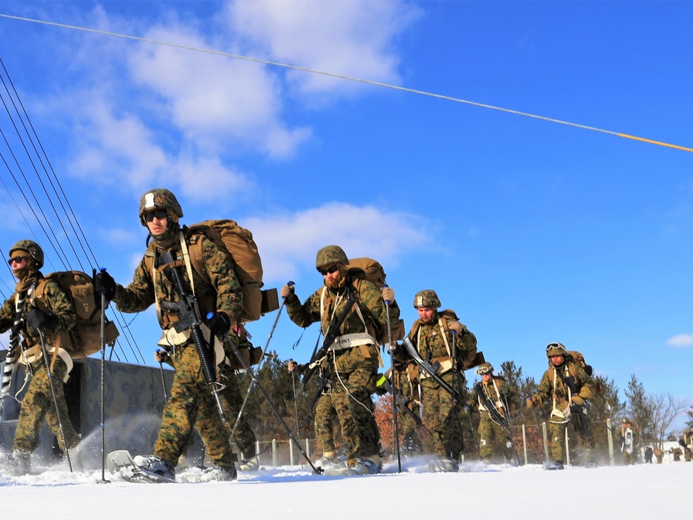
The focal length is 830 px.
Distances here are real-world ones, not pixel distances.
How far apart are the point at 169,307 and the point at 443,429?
4.83m

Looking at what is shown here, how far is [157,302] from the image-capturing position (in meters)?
6.72

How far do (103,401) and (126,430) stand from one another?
4975 mm

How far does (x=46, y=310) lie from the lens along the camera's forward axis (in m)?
8.96

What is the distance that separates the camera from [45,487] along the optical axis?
4.99m

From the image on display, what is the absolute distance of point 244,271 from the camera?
22.4ft

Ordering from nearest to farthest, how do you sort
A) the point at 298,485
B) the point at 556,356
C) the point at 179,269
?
the point at 298,485 → the point at 179,269 → the point at 556,356

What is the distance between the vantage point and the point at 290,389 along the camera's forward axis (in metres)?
39.2

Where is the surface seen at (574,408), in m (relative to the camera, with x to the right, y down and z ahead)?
(3.68, 2.40, 13.46)

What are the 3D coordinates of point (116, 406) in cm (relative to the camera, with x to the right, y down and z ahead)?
(-314, 199, 1135)

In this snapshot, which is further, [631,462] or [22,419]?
[631,462]

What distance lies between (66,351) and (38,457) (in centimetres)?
182

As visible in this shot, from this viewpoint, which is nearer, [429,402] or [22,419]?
[22,419]

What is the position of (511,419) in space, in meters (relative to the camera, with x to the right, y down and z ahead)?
(4.34, 4.20, 21.99)

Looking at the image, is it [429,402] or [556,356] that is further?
[556,356]

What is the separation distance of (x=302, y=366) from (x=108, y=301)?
3163mm

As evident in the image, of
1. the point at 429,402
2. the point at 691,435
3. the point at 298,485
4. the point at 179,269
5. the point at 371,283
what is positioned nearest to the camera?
the point at 298,485

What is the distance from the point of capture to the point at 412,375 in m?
14.3

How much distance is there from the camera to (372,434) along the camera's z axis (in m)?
8.02

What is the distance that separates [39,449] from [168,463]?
520 cm

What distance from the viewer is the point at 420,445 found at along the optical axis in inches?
682

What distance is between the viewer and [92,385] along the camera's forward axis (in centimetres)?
1096

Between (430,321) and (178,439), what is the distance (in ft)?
20.3
